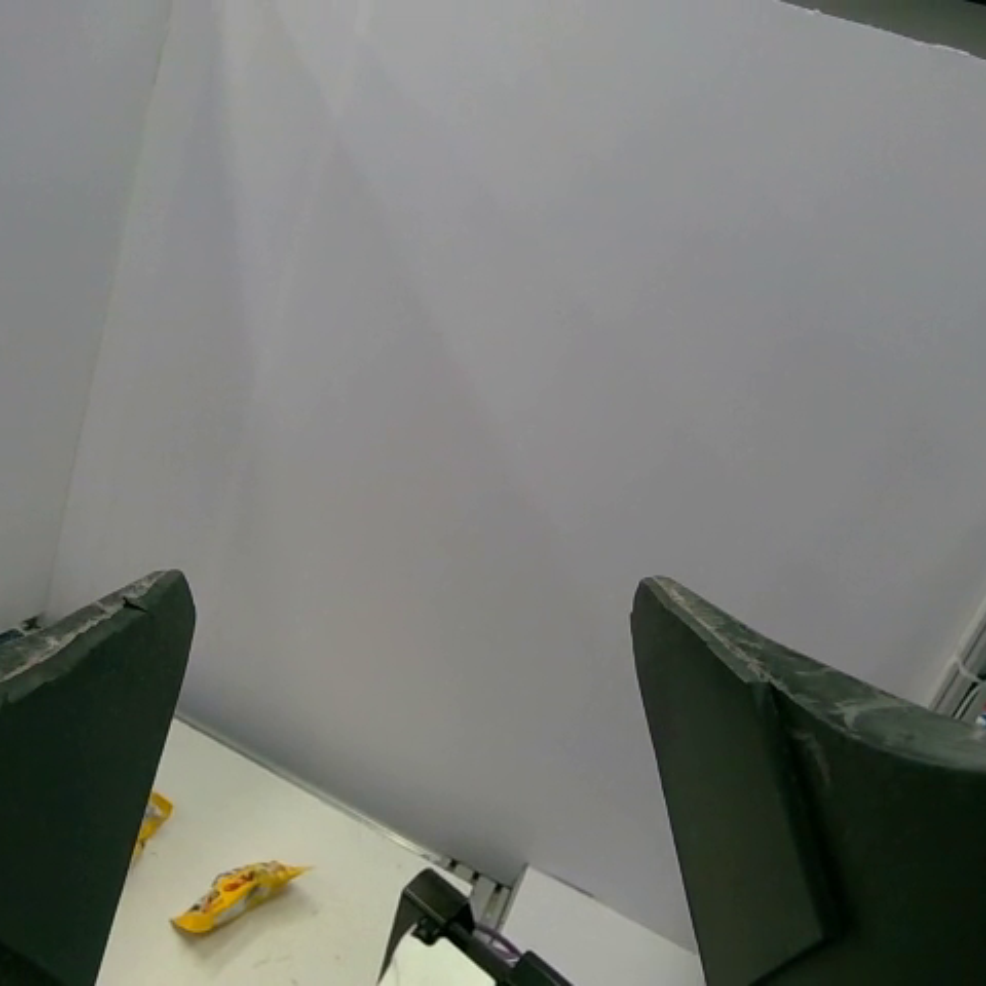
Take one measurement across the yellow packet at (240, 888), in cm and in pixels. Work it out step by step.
Actual size ≈ 11.4 cm
Opposite edges: (174, 925), (286, 864)
Apparent size = √((286 - 174)² + (925 - 864)²) = 128 px
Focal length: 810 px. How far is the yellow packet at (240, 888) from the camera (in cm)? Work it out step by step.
Distance = focal length · actual size / apparent size = 810 · 11.4 / 128 = 72.1 cm
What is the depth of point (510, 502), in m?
0.872
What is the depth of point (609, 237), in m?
0.783
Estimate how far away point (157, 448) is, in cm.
102.0
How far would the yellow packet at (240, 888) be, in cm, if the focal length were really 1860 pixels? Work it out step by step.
Distance = focal length · actual size / apparent size = 1860 · 11.4 / 128 = 165.7 cm
